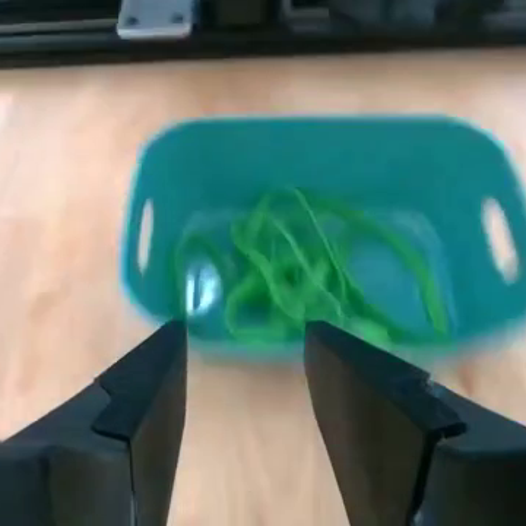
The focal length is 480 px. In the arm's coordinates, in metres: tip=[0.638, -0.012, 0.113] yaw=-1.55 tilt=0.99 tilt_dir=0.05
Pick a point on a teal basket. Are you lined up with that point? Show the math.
Teal basket: at (332, 234)
Spot straight below the gripper: (242, 467)
Error right in the picture ≈ 0.050 m
Error up in the picture ≈ 0.107 m
Picture right, in the arm's axes = (cos(yaw), sin(yaw)) = (cos(-1.55), sin(-1.55)) = (0.021, -1.000)
Picture up, in the arm's axes = (-sin(yaw), cos(yaw)) = (1.000, 0.021)
Move = error right × picture right + error up × picture up = 0.050 × (0.021, -1.000) + 0.107 × (1.000, 0.021) = (0.108, -0.048) m
Target = tip + move = (0.638, -0.012) + (0.108, -0.048) = (0.746, -0.060) m
Length of the move = √(0.108² + (-0.048)²) = 0.118 m
Lined up (within 0.02 m)? 0.118 ≥ 0.02, so no
